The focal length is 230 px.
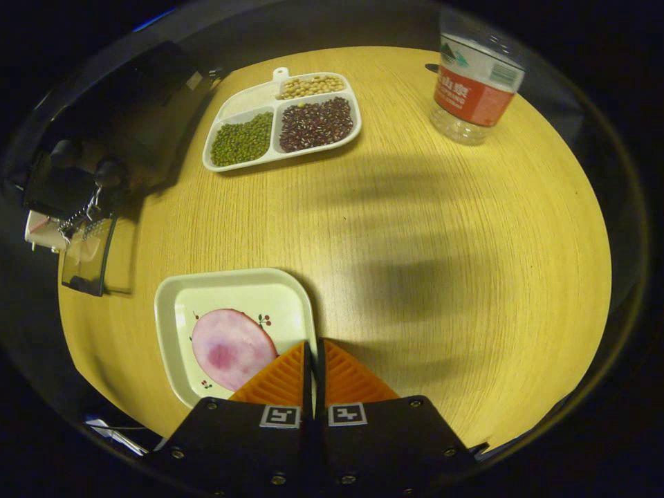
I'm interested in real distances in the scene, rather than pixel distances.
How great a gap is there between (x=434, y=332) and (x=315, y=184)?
14.6 cm

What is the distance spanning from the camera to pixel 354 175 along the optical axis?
15.8cm

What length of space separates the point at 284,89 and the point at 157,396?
43.4 centimetres

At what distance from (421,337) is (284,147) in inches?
7.33

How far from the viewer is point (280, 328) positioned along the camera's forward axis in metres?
0.139

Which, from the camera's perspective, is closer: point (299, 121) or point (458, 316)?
point (458, 316)

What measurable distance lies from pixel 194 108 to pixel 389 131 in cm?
25.2

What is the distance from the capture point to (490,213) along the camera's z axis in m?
0.136

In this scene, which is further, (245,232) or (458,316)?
(245,232)

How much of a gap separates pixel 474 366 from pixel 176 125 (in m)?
0.386

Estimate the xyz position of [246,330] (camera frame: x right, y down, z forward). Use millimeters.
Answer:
(-58, 65, 137)

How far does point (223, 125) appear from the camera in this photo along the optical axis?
182 mm

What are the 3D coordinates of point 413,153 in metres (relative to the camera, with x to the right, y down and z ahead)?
(0.068, -0.087, 0.156)

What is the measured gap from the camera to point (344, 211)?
15.3cm

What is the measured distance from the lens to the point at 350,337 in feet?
0.438

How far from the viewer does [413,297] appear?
0.133 metres

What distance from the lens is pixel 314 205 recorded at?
0.158 meters

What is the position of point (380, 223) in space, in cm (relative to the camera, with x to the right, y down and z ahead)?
(3.3, -2.0, 14.7)

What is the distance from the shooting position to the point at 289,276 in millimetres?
134

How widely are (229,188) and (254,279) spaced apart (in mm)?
99
